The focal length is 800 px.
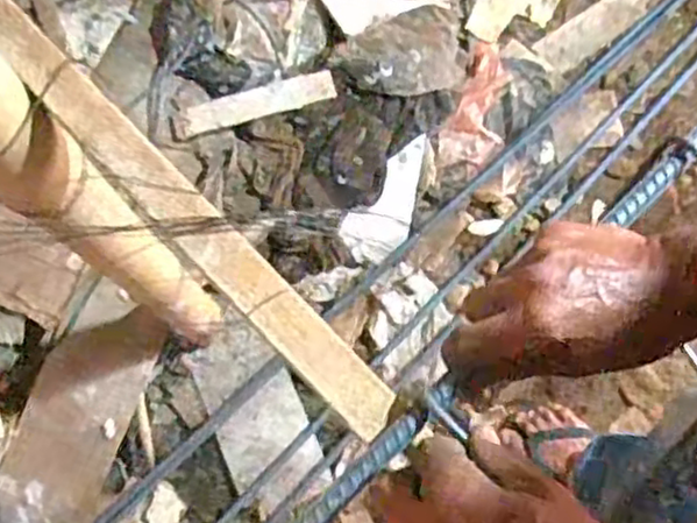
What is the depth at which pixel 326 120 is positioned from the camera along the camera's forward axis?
130.2cm

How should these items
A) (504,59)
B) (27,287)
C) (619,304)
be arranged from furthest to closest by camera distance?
1. (504,59)
2. (27,287)
3. (619,304)

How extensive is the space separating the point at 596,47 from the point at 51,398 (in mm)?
1098

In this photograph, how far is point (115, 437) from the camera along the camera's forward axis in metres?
1.300

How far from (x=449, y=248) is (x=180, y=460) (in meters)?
0.561

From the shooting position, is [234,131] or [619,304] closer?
[619,304]

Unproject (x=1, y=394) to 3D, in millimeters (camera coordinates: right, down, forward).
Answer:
(-538, 206, 1242)

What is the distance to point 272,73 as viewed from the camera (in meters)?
1.310

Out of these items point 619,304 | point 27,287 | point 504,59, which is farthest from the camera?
point 504,59

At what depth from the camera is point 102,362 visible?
4.252 feet

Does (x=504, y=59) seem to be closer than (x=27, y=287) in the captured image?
No

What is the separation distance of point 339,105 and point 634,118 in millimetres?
503

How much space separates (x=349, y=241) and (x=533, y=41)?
486 mm

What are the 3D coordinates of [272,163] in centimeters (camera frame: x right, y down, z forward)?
(-12.2, -15.8, 129.6)

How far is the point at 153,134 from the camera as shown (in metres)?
1.303

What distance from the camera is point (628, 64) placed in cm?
139.6

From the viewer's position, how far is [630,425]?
0.481 metres

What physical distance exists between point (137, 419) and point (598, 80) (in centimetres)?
95.9

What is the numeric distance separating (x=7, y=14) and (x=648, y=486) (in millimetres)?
503

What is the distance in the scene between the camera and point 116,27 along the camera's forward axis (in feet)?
4.343

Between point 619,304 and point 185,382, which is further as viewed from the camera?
point 185,382

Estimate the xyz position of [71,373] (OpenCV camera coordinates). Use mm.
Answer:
(-443, 179, 1283)

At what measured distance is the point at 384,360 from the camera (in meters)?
1.327
